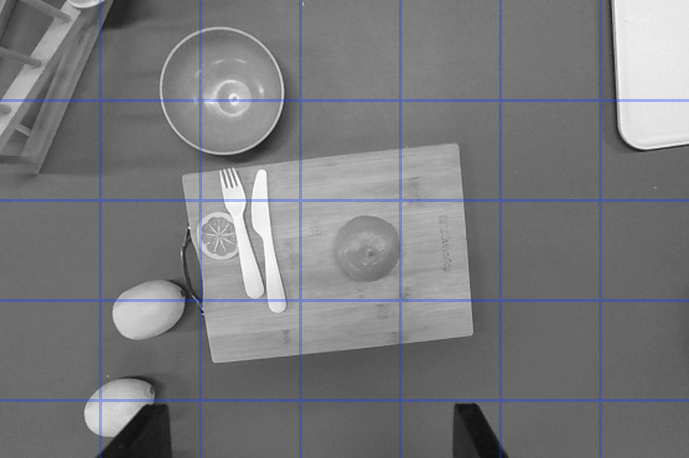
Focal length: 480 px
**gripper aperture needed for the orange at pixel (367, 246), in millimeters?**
73 mm wide.

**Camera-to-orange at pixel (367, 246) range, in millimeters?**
525 mm, roughly.

